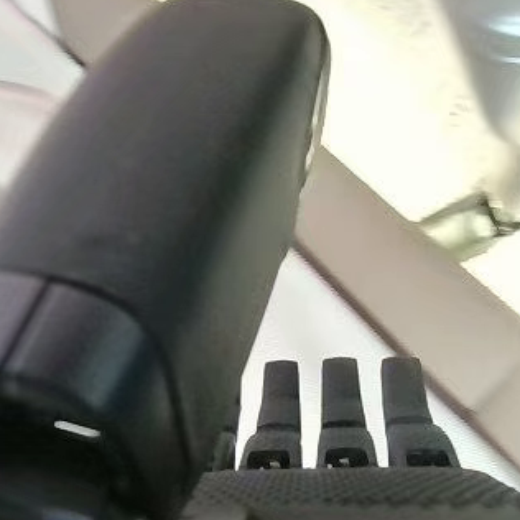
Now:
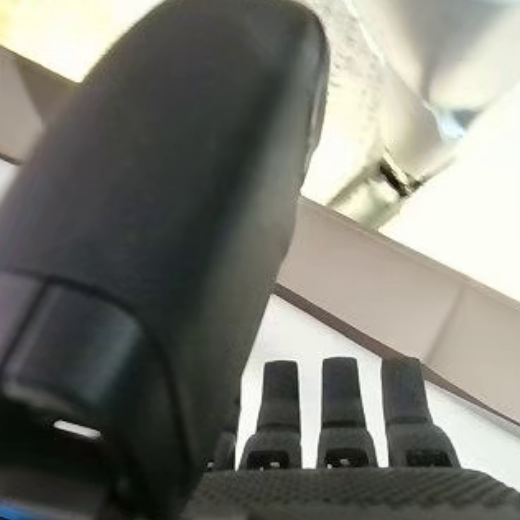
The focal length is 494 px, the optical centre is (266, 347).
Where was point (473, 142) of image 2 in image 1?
out of view
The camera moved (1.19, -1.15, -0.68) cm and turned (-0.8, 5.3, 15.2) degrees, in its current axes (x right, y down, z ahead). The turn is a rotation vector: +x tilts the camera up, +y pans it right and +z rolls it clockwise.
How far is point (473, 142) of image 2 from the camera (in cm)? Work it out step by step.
Match in image 1: out of view, so can't triangulate
Depth by eye ≈ 60.3 cm
